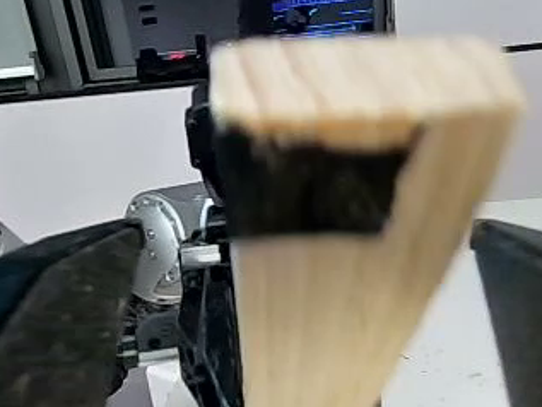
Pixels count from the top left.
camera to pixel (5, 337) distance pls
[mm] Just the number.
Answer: 67
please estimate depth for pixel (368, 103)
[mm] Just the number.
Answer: 74
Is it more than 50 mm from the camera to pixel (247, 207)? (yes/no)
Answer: Yes.
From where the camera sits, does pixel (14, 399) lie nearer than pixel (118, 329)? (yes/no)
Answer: Yes.
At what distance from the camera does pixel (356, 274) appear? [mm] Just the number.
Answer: 98
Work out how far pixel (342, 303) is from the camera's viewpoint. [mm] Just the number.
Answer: 105
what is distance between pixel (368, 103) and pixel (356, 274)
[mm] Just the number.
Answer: 37
